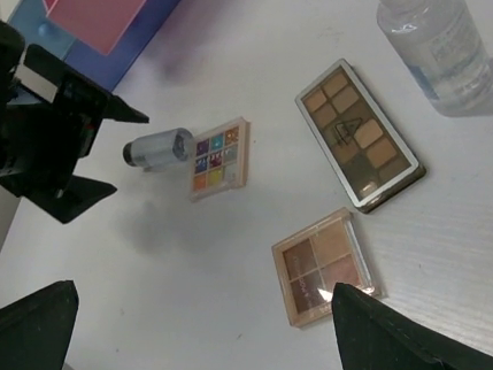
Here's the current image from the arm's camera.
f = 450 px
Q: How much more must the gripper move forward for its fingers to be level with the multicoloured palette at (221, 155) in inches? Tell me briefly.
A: 10.3 inches or so.
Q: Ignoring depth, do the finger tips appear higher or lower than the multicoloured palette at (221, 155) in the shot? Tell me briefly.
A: The finger tips are lower in the shot.
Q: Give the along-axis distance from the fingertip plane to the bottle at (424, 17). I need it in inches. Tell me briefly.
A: Around 6.1 inches forward.
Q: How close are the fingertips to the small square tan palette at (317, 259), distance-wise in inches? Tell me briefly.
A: Looks like 7.7 inches.
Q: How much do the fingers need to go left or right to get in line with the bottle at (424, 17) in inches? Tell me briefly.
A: It comes to 4.4 inches to the right.
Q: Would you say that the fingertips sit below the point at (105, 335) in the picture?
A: No.
